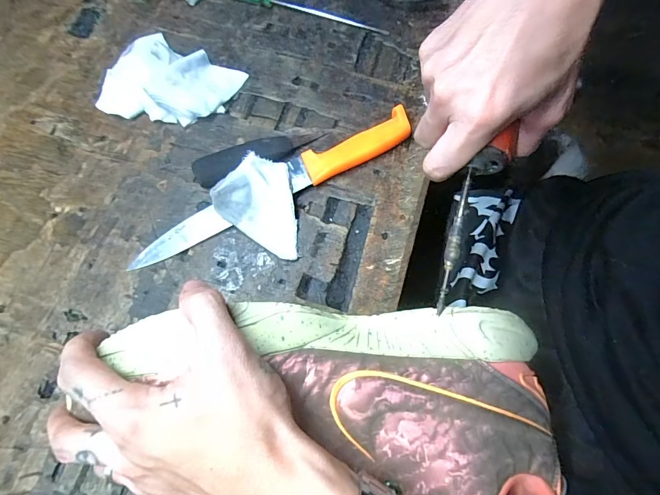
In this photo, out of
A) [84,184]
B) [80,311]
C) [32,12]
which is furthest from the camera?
[32,12]

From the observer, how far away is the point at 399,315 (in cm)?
23.5

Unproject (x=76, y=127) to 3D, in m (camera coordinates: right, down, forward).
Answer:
(-0.266, -0.126, 0.381)

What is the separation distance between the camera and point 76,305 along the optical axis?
31.9 centimetres

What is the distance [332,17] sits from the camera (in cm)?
42.2

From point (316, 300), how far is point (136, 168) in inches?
8.83

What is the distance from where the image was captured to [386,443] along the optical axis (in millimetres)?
201

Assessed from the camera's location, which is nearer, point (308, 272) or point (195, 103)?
point (308, 272)

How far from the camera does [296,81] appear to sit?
1.308ft

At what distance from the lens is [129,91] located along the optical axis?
373 millimetres

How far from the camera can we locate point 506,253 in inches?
15.67

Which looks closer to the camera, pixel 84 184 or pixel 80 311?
pixel 80 311

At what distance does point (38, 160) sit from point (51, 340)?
186mm

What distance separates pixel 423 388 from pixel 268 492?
0.097m

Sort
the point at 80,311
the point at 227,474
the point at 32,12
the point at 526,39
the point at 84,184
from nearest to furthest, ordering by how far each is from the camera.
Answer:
the point at 227,474 → the point at 526,39 → the point at 80,311 → the point at 84,184 → the point at 32,12

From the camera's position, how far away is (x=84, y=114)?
0.387 metres

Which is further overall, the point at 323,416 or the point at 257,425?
the point at 323,416

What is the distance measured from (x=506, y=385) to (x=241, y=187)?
256mm

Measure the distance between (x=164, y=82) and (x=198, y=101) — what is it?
0.121ft

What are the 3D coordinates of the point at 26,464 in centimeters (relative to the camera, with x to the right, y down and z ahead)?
(-23.2, 16.6, 27.8)

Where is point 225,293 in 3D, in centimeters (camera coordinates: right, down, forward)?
(-9.2, 4.1, 32.1)

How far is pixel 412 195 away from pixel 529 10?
181mm

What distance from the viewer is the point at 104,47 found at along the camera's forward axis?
415 millimetres
